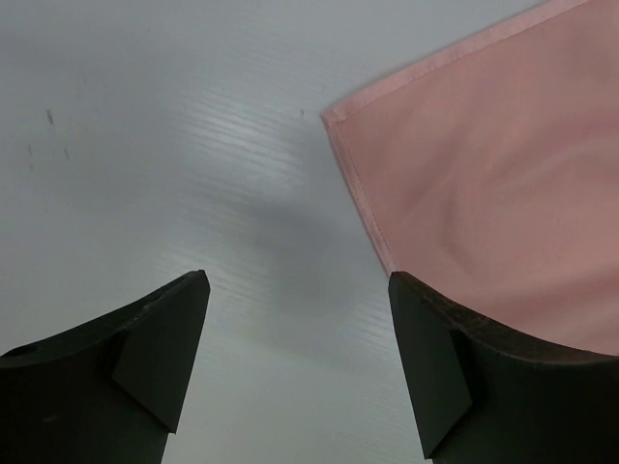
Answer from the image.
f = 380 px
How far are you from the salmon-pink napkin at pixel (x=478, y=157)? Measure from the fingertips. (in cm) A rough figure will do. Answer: 12 cm
